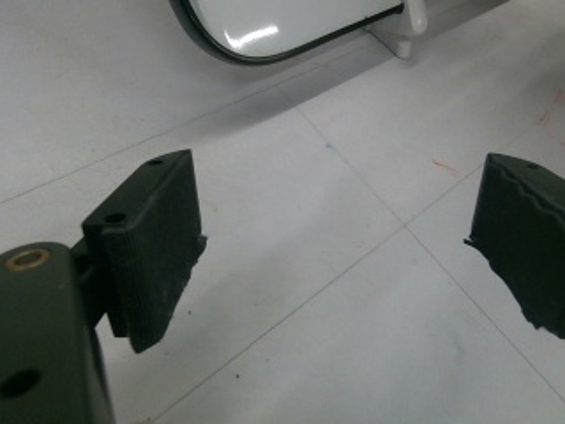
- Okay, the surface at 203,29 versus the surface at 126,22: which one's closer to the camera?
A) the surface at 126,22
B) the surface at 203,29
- B
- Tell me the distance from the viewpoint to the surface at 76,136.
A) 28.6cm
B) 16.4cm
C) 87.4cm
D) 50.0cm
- B
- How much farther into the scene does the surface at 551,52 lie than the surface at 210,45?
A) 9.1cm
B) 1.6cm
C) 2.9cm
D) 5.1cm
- A
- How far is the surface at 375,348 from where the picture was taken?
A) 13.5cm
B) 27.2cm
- A
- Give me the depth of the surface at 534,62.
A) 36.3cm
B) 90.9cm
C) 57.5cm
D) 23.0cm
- D
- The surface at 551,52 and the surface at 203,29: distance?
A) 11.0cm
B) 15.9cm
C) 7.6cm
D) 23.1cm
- D
